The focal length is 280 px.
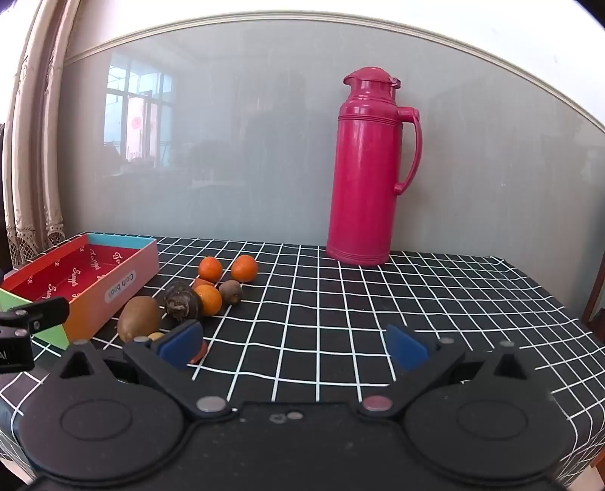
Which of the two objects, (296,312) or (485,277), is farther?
(485,277)

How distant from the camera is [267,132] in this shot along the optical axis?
0.572m

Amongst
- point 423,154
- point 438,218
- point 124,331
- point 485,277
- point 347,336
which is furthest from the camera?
point 438,218

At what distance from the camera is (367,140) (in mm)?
463

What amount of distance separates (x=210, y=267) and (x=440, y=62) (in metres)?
0.681

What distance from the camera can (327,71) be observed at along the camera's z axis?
1.703ft

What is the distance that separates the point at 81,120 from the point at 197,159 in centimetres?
42.3

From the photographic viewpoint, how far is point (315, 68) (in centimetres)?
51.8

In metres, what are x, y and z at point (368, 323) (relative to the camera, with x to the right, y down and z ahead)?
(0.094, 0.086, 0.348)

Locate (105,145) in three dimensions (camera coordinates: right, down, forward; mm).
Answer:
(-512, -300, 585)

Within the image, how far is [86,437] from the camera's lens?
0.035m

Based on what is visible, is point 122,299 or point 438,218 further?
point 438,218

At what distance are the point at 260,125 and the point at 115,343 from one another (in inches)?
20.08

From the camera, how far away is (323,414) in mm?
53

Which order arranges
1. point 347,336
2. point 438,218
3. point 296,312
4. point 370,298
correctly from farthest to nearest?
point 438,218 → point 370,298 → point 296,312 → point 347,336

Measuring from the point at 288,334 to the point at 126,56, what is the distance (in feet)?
2.576

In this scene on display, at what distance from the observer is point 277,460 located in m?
0.040

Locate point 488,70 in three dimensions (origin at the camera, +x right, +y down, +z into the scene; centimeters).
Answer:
(49.7, -48.2, 47.2)

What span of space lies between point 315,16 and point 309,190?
0.429 metres

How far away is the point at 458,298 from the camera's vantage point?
41.3cm

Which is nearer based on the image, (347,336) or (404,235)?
(347,336)

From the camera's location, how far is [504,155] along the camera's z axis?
0.546 metres

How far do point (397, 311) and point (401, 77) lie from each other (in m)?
0.511
